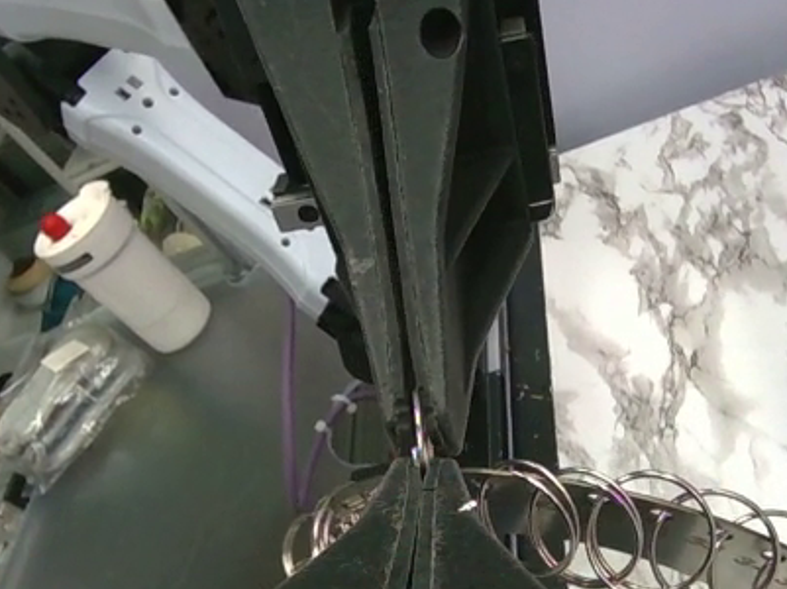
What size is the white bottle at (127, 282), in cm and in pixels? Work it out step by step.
Real size ≈ 17.2 cm
Edges: (63, 209), (183, 346)
Size in the image = √((183 - 63)² + (346 - 209)²) = 182 px
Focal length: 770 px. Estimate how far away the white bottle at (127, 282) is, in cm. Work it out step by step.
Distance = focal length × real size / size in the image = 770 × 17.2 / 182 = 72.8 cm
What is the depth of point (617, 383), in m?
0.54
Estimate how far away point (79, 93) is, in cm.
44.2
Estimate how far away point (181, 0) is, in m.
0.29
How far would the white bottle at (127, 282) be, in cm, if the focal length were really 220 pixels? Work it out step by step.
Distance = focal length × real size / size in the image = 220 × 17.2 / 182 = 20.8 cm
